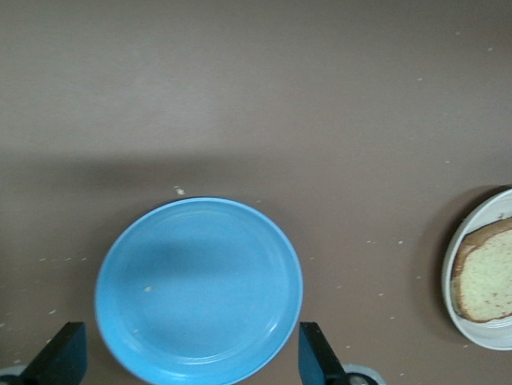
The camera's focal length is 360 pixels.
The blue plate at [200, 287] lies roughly 8.0 inches from the fingertips.
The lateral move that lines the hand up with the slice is 12.0 inches right.
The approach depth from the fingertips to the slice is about 9.1 inches.
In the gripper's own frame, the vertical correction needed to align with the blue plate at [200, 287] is 2.0 inches down.
